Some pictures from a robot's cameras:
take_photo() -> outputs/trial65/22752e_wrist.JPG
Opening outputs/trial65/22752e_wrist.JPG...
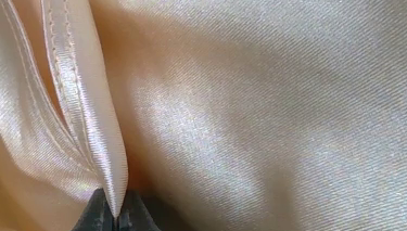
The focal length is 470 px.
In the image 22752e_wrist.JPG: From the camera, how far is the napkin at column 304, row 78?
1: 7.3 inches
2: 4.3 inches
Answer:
2
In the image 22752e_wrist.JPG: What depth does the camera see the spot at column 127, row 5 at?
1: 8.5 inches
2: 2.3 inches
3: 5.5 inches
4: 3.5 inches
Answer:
3
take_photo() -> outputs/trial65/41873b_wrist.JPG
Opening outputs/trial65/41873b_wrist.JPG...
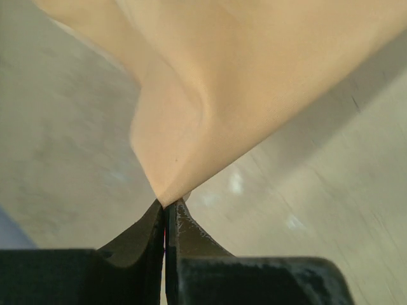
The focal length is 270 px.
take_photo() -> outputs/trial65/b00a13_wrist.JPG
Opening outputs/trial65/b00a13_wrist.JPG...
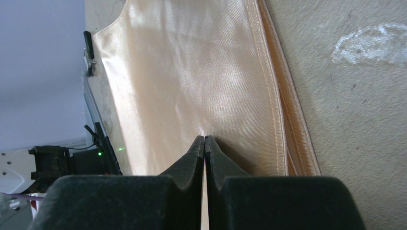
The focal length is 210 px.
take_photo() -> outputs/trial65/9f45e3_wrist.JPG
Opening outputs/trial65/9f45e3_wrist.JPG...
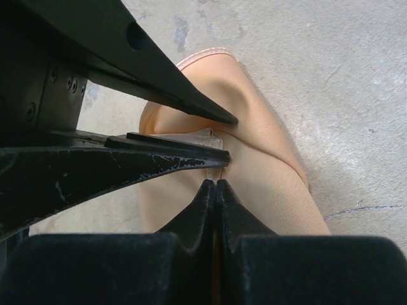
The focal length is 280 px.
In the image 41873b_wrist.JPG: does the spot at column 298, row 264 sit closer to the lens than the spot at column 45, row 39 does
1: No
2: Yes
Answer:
2
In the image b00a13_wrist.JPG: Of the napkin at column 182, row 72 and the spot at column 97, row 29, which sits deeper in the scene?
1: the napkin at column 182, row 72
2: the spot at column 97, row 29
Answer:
2
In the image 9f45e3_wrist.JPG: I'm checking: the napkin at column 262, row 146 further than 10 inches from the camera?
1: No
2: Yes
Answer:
1
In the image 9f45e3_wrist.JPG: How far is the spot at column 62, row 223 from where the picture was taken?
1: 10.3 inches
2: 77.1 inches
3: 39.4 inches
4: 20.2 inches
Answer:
1
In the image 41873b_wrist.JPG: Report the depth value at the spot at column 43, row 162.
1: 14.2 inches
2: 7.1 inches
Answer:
1
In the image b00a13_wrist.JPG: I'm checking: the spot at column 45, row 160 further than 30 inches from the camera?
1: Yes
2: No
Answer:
2
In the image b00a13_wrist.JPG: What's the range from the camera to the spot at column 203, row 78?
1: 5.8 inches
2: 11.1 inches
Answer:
1
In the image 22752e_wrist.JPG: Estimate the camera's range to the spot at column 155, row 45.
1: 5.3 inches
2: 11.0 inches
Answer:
1
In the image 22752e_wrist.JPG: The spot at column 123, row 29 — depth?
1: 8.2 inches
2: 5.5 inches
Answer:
2
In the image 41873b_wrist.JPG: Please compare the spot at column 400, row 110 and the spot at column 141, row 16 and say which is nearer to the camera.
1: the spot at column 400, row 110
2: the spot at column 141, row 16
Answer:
2
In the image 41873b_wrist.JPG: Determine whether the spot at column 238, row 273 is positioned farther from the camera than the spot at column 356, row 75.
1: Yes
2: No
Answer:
2
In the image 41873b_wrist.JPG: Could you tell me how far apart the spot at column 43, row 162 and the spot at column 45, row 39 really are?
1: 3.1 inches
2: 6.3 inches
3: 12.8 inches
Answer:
2
